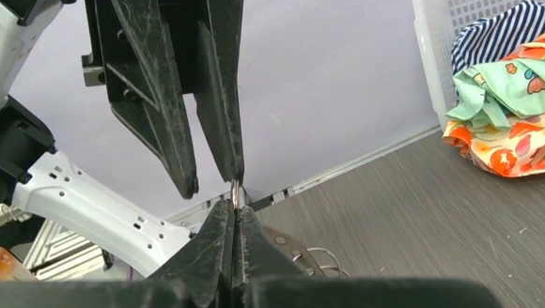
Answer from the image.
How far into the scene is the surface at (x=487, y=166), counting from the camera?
I'd say 54.8 centimeters.
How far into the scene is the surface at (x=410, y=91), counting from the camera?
I'd say 75.2 centimeters.
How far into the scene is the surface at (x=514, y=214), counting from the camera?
I'd say 51.4 centimeters.
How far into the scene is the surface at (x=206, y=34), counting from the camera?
I'd say 16.5 centimeters.
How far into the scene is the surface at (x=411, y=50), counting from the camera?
I'd say 71.4 centimeters.
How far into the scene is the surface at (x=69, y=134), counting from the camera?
I'd say 69.1 centimeters.
